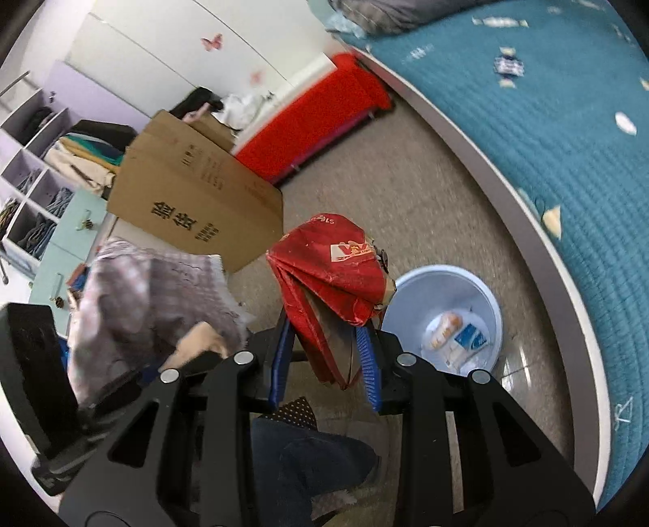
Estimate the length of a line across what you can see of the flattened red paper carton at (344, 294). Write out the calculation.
Real size ≈ 4.5 cm
Endpoints: (290, 321), (387, 274)
Size in pixels = √((387 - 290)² + (321 - 274)²) = 108 px
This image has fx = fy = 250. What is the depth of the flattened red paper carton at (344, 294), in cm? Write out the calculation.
Distance = focal length · real size / size in pixels = 250 · 4.5 / 108 = 10.4 cm
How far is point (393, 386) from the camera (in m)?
0.07
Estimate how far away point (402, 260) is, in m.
0.77
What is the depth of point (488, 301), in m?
0.34
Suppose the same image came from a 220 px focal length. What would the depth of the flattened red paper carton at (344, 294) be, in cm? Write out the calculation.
Distance = focal length · real size / size in pixels = 220 · 4.5 / 108 = 9.2 cm
